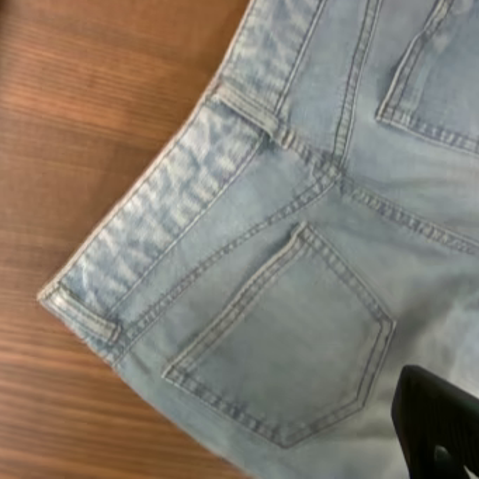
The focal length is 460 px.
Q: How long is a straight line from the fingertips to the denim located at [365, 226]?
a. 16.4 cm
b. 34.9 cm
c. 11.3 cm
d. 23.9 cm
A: d.
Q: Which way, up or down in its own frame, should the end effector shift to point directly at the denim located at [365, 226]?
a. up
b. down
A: b.
